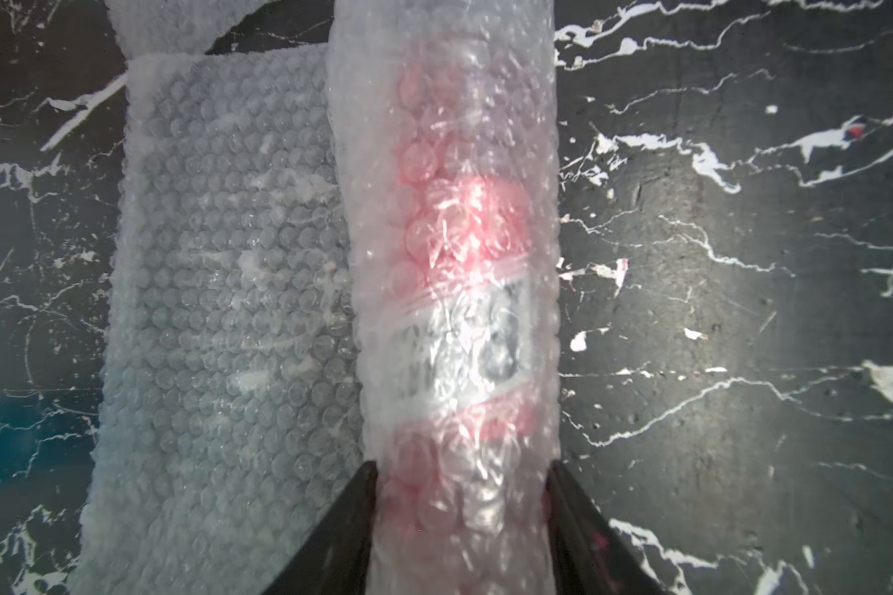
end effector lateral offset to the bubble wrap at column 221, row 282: left: 4.9 inches
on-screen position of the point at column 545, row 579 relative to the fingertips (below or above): below
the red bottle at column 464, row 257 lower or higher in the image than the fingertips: higher
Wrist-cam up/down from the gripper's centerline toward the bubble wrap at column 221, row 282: up
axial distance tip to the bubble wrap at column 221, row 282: 3.6 inches
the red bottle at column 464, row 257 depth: 3.3 inches
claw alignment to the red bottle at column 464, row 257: left: 0.0 inches, then up: 2.3 inches
